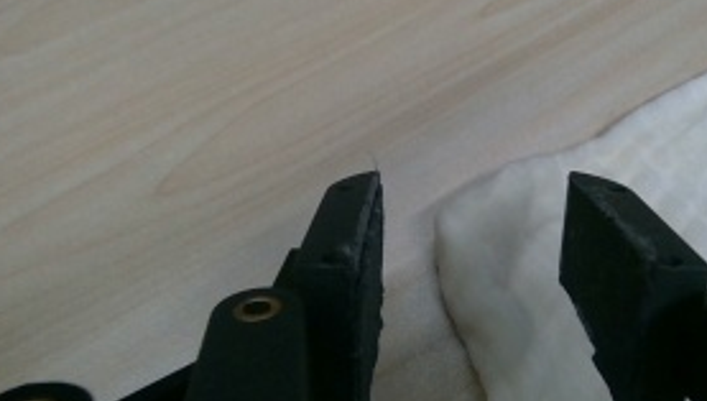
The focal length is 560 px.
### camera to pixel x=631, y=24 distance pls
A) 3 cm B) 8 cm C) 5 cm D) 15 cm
D

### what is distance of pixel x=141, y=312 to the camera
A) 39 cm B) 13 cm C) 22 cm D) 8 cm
B

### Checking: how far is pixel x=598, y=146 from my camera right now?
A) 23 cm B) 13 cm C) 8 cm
B

